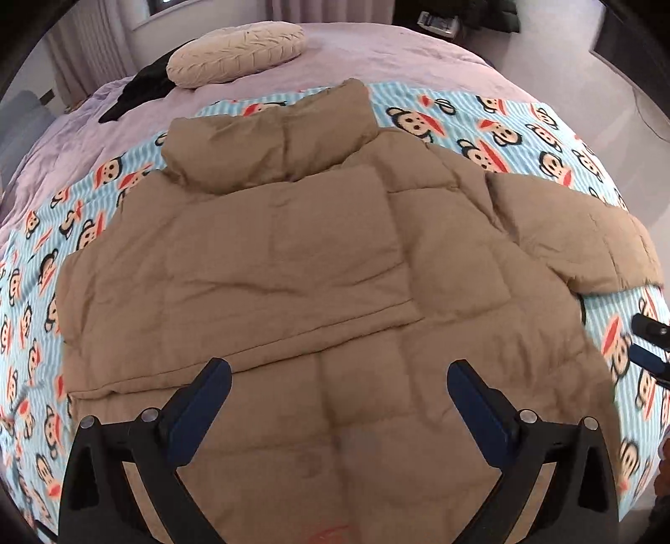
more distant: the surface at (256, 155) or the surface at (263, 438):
the surface at (256, 155)
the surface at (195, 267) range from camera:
0.19 m
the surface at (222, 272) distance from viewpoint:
0.19 m
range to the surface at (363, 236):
0.20 m
